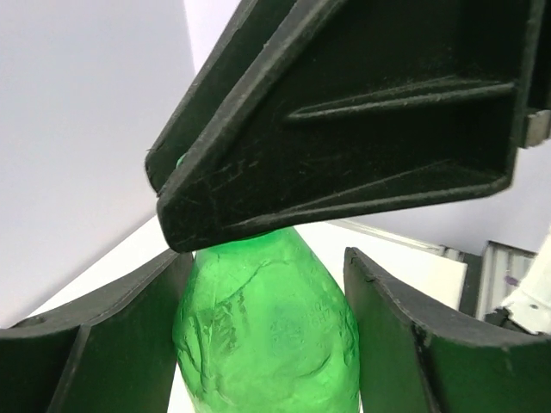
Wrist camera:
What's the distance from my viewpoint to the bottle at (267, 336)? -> 9.8cm
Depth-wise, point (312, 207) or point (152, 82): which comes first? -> point (312, 207)
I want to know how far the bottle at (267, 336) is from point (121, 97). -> 77.0cm
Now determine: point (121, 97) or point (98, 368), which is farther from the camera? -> point (121, 97)
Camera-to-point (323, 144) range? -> 7.7cm
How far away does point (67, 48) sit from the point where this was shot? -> 63.3cm
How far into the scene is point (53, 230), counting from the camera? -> 69.9cm
